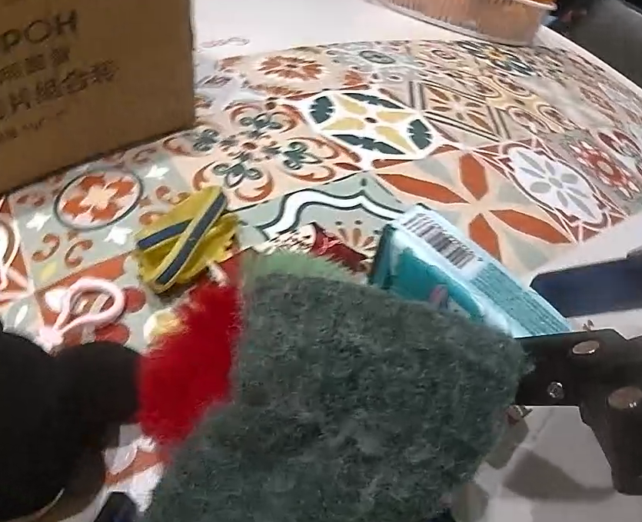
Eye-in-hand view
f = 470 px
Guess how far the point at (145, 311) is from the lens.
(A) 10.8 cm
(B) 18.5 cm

(B) 18.5 cm

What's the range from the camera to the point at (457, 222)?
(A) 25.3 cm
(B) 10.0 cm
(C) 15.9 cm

(A) 25.3 cm

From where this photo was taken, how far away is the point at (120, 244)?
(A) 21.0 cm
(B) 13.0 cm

(A) 21.0 cm

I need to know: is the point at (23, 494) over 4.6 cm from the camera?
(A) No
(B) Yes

(B) Yes

